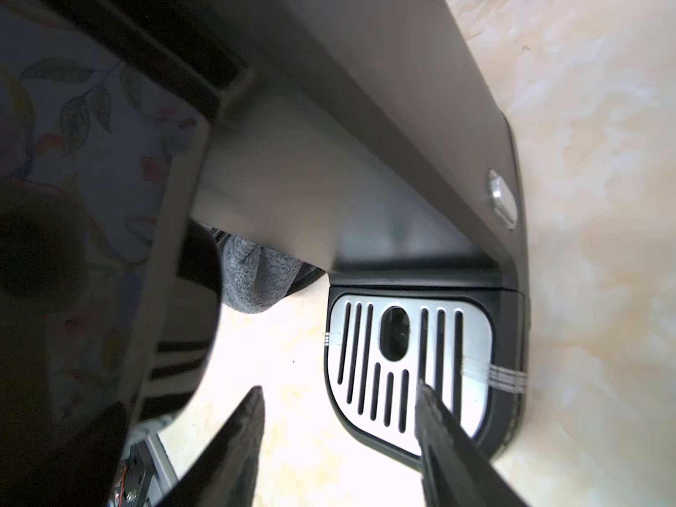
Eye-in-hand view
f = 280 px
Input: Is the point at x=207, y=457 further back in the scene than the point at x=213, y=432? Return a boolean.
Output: false
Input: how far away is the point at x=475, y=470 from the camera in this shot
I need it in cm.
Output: 6.3 centimetres
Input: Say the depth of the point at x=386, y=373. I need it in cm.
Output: 16.3 centimetres
